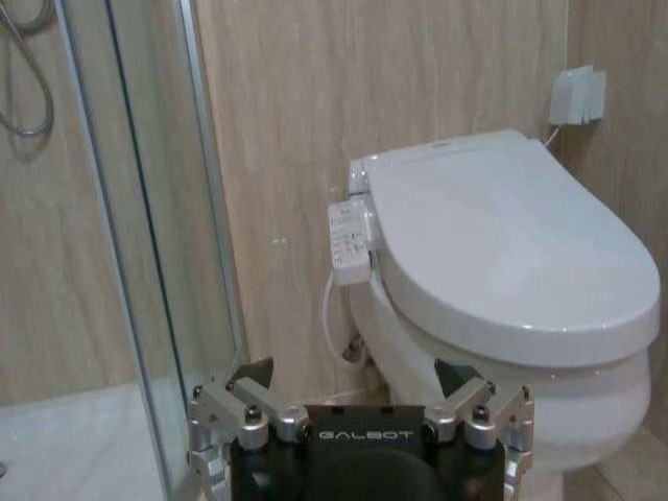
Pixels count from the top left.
(1) The control panel at (350, 239) — depth, in meters? Number only.
Solution: 0.656
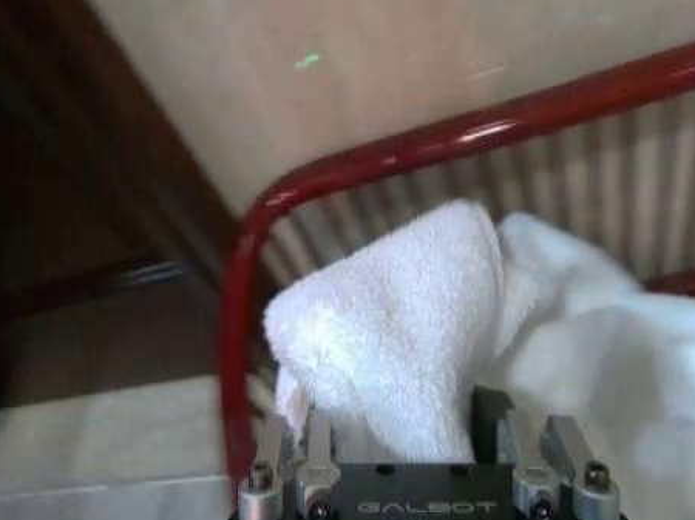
(2) The spot at pixel (406, 178) — depth, in meters? Number only.
Solution: 0.283
